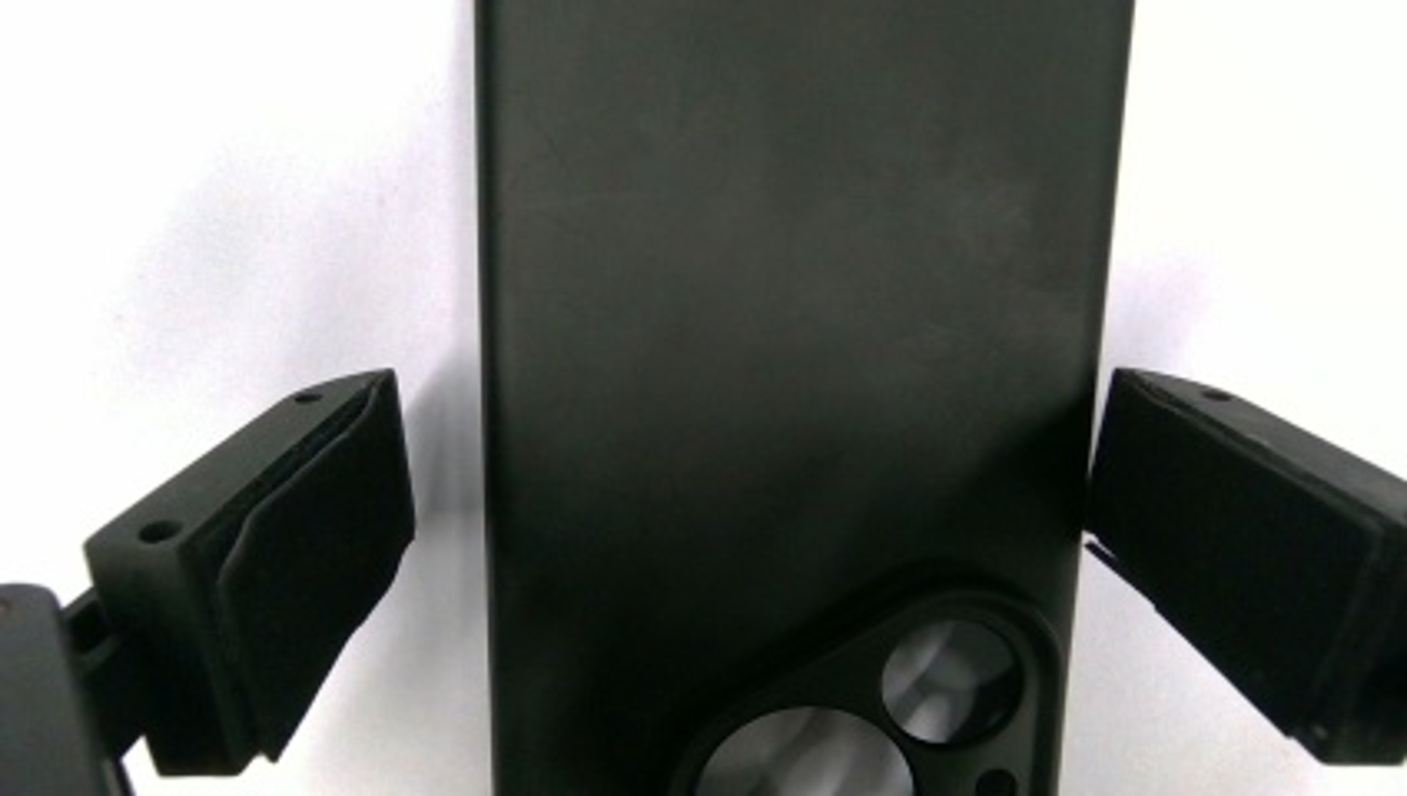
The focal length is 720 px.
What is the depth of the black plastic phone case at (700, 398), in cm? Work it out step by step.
True span ~ 7.1 cm
Edges: (486, 398), (1090, 398)
Apparent span = 1090 - 486 = 604 px
Depth = focal length * true span / apparent span = 720 * 7.1 / 604 = 8.5 cm
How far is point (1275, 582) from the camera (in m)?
0.065
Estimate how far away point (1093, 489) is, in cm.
8.8
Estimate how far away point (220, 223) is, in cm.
9.7
